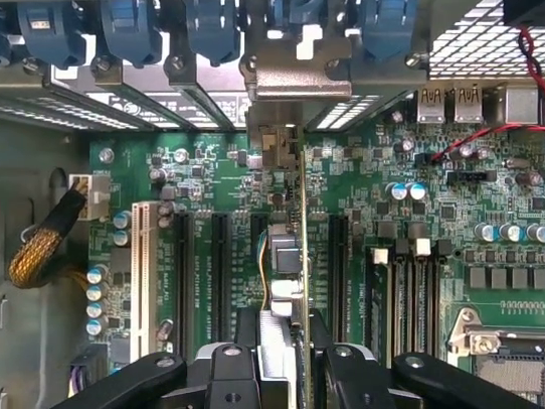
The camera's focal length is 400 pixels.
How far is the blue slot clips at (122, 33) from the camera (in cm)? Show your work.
Actual size ≈ 1.2 cm
Opposite edges: (106, 38), (154, 26)
Size in pixels = sqrt((154 - 106)^2 + (38 - 26)^2) = 49 px
Distance = focal length * actual size / size in pixels = 400 * 1.2 / 49 = 9.8 cm
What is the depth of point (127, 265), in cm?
21.1
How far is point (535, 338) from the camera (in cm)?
19.9
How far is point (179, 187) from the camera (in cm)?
21.5
